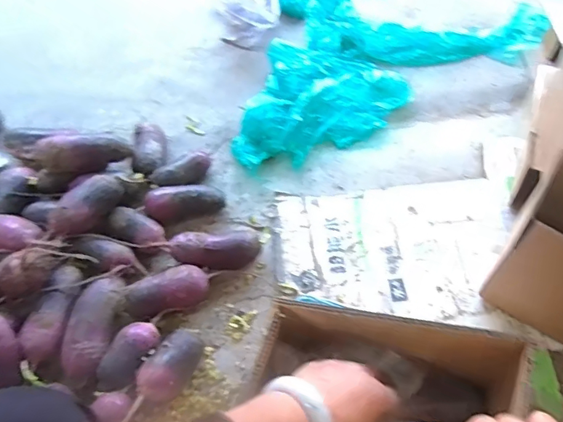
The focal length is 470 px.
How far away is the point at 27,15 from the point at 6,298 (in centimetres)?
86.0

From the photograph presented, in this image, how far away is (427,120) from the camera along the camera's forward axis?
1019 millimetres

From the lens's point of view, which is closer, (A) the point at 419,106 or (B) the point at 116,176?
(B) the point at 116,176

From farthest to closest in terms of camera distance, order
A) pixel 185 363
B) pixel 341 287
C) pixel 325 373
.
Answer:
pixel 341 287 → pixel 185 363 → pixel 325 373

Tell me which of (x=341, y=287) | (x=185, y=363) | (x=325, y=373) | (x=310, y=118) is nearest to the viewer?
(x=325, y=373)

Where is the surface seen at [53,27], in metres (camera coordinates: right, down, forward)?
(-0.552, -0.453, 1.265)

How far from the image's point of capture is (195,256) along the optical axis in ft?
2.638

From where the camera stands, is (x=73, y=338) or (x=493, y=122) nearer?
(x=73, y=338)

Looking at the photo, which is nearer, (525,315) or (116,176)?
(525,315)

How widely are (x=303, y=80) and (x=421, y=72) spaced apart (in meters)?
0.296

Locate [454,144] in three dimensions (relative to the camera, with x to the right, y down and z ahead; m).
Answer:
(0.367, -0.140, 0.960)

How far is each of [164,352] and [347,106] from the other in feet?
1.949

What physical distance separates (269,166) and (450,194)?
36.1cm

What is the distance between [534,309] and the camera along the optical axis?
0.724 metres

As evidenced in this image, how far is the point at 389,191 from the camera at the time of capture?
35.58 inches

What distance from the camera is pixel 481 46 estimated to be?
1.113 metres

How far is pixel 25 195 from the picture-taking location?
0.908m

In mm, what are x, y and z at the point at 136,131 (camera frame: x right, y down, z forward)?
(-268, -151, 955)

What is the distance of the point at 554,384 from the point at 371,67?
29.00 inches

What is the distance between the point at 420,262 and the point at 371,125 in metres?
0.335

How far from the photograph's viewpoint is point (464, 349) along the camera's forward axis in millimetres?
406

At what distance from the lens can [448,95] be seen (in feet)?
3.446

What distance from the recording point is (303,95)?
0.977 m
